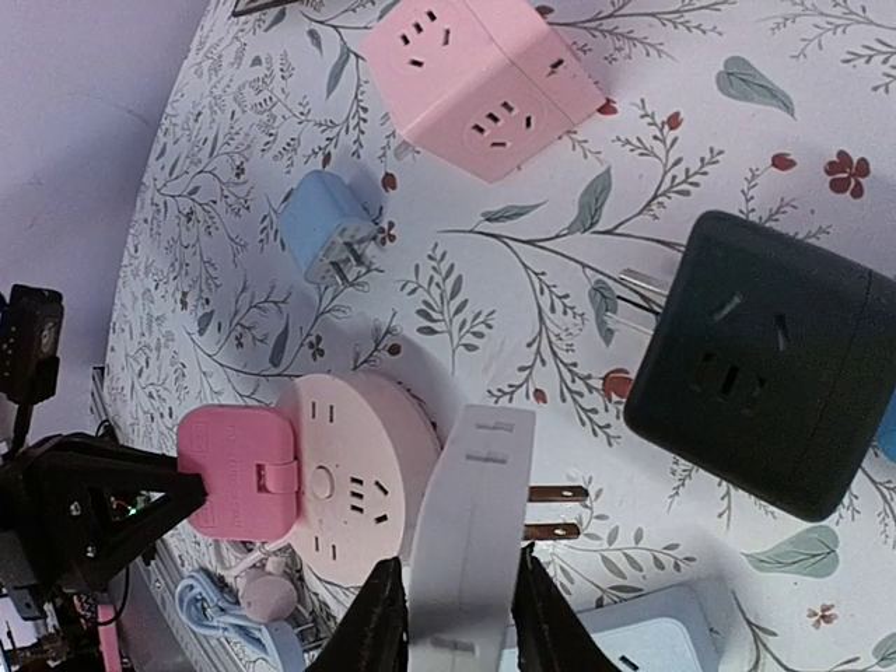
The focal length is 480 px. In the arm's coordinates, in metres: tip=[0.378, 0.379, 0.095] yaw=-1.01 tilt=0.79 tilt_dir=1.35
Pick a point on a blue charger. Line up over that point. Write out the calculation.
Blue charger: pixel (328, 231)
Spot straight below the gripper: (592, 489)
Gap right in the picture ≈ -0.108 m
Gap up in the picture ≈ 0.109 m
Picture right, in the arm's axes = (cos(yaw), sin(yaw)) = (cos(-1.01), sin(-1.01)) = (0.532, -0.847)
Picture up, in the arm's axes = (-sin(yaw), cos(yaw)) = (0.847, 0.532)
Move = gap right × picture right + gap up × picture up = -0.108 × (0.532, -0.847) + 0.109 × (0.847, 0.532) = (0.035, 0.149) m
Target = tip + move = (0.378, 0.379) + (0.035, 0.149) = (0.413, 0.528) m
Length of the move = √(0.035² + 0.149²) = 0.153 m
Lined up already (within 0.02 m)? 0.153 ≥ 0.02, so no
